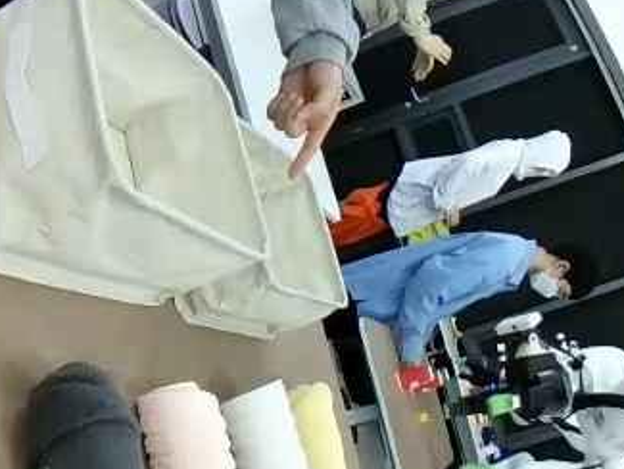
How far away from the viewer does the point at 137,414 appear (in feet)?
1.96

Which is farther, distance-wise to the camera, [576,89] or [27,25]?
[576,89]

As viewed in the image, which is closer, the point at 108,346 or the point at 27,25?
the point at 27,25

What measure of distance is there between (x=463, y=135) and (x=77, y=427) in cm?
389.1

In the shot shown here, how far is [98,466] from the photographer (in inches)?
16.49

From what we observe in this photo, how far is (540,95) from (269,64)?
9.162ft

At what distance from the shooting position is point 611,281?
381.4 cm

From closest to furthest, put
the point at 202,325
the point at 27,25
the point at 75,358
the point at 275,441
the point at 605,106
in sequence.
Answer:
the point at 27,25 → the point at 75,358 → the point at 275,441 → the point at 202,325 → the point at 605,106

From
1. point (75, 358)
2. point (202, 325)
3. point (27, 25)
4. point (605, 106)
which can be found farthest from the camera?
point (605, 106)

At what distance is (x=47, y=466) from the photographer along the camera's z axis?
16.43 inches

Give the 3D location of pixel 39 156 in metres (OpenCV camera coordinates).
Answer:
(-0.188, -0.057, 0.456)

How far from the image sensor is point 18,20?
1.624 feet

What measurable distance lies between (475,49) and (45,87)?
4005 millimetres

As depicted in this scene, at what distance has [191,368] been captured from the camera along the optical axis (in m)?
0.73

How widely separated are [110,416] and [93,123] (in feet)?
0.64

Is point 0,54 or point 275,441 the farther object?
point 275,441

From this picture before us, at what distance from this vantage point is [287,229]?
1.03m

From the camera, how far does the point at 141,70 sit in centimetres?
67.1

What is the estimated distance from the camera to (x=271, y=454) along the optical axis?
704mm

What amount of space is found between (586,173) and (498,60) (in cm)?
86.1

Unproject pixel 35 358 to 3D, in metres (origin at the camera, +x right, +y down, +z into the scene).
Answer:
(-0.209, 0.092, 0.492)

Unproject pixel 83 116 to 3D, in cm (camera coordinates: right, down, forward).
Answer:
(-15.2, -8.2, 44.8)

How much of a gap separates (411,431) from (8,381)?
1.95 m
